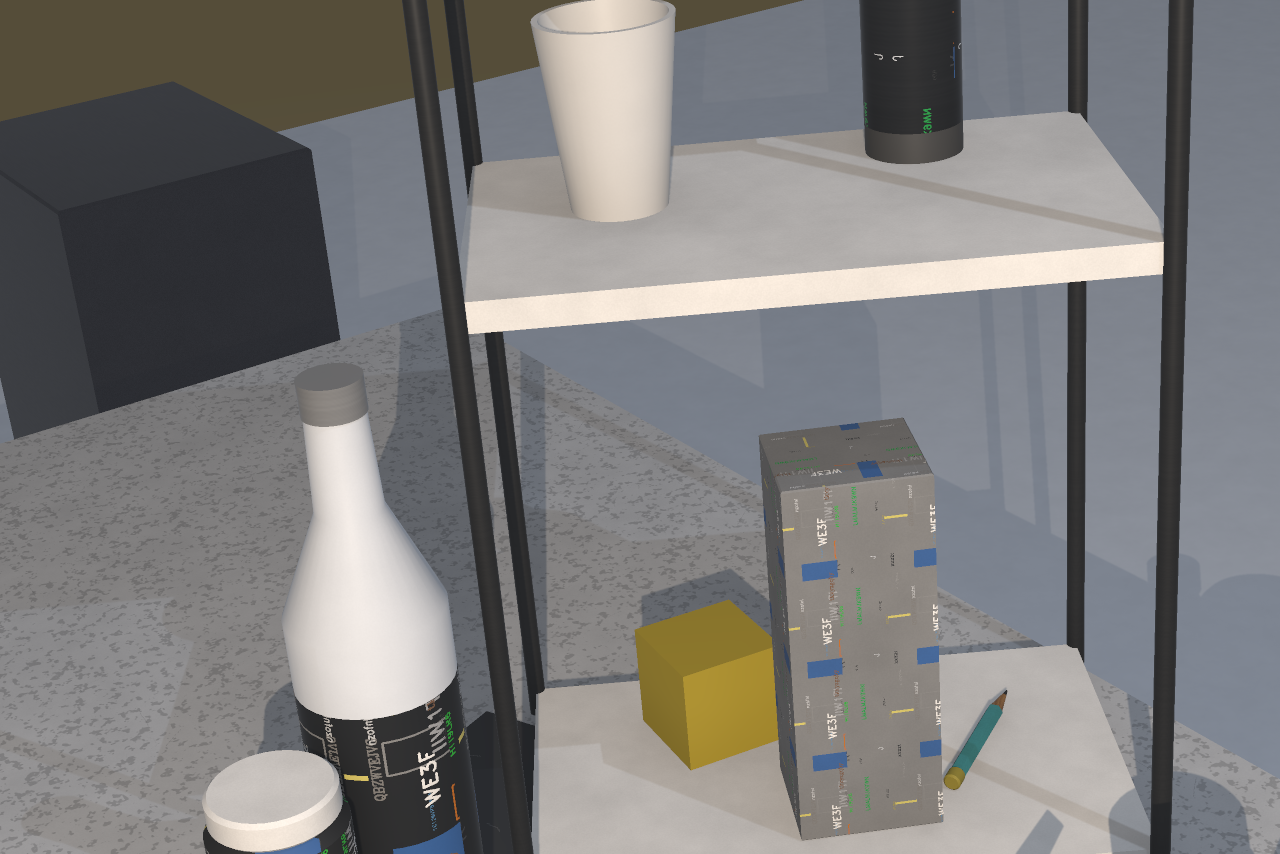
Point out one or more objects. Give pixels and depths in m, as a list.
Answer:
- block (708,683): 1.119 m
- cup (610,102): 0.959 m

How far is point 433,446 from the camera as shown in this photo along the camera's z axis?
1.57 meters

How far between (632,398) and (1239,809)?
2.78 m

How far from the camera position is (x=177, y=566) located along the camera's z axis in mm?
1431

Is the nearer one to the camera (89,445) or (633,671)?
(633,671)

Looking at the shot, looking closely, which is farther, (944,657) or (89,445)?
(89,445)

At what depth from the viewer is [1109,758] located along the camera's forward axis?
3.653 feet

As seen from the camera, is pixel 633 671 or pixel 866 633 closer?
pixel 866 633

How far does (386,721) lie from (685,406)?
2850 mm

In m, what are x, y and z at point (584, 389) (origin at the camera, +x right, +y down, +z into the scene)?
(-0.043, -0.029, 1.643)

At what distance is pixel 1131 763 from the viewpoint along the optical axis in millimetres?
1135

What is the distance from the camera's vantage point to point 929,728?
1.05 m

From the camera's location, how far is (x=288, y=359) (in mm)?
1747

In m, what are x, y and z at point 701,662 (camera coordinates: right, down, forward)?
(0.032, 0.124, 1.122)

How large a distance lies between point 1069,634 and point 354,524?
0.47 metres

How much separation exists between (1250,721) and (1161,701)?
6.090 feet

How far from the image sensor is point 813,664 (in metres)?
1.03

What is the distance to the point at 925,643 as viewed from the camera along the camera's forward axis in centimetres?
103.0
